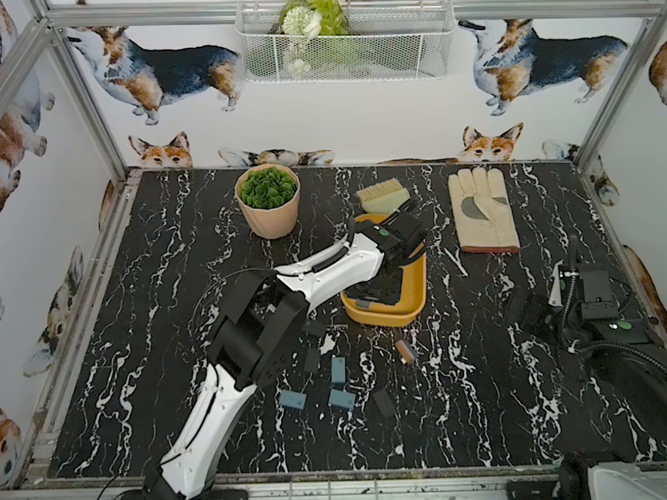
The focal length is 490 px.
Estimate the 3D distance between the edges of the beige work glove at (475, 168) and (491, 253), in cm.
23.9
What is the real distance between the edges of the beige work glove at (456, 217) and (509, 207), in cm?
12.9
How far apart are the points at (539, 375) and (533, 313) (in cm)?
18.9
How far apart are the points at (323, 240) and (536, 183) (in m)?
0.56
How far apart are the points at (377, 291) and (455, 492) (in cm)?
34.1
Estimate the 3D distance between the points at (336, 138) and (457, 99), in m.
0.31
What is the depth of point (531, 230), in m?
1.11
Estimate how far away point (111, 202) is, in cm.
123.7
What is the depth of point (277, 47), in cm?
87.1
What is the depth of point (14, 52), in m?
0.85
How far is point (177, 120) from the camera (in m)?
1.16
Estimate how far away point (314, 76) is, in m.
0.93
